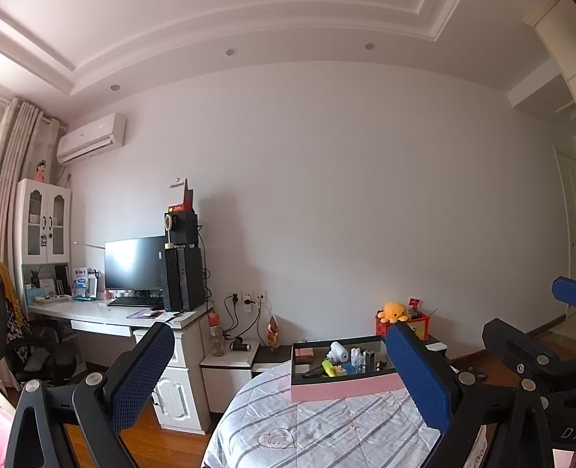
Relative to the camera, the monitor at x=135, y=263 sits at a depth of 1.5 metres.
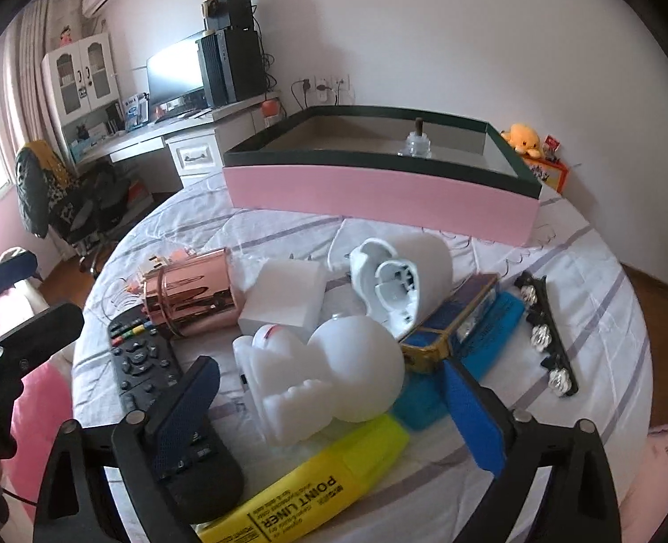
Relative to the camera, the white figurine at x=332, y=379 sits at a depth of 0.1 metres.
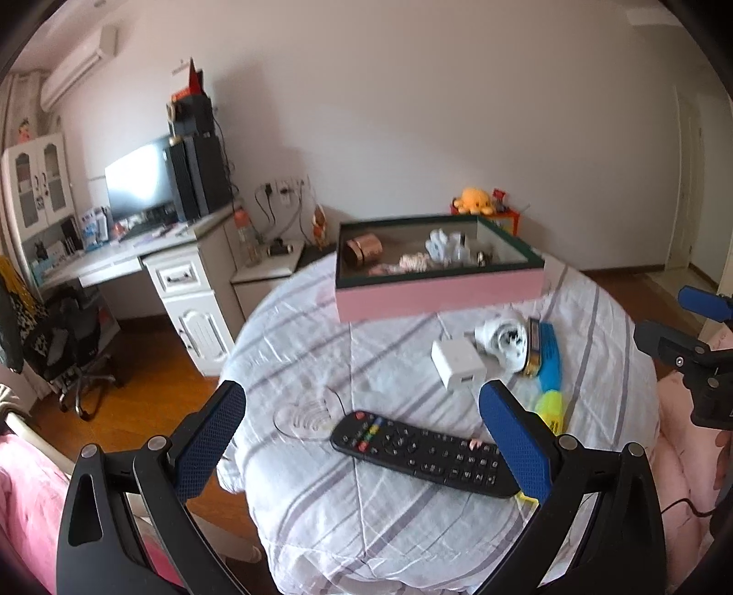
Relative to the camera, the white charger cube at x=457, y=364 sits at a depth of 0.2 metres.
